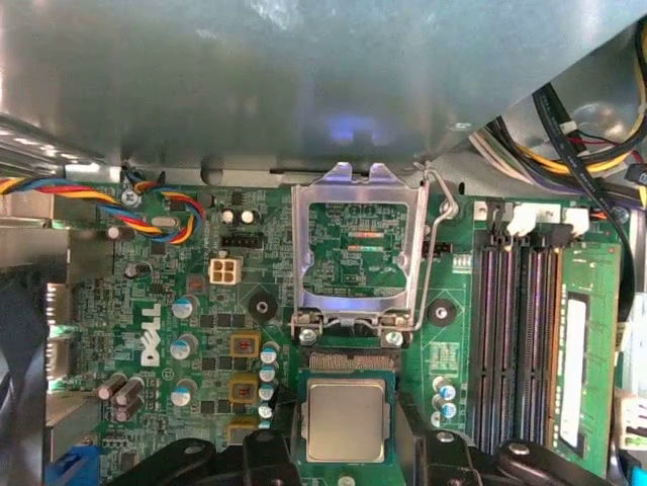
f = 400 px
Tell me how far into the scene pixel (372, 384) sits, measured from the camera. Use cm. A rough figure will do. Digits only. 15
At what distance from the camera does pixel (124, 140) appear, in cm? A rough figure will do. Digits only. 13
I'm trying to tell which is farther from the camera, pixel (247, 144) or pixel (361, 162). pixel (361, 162)
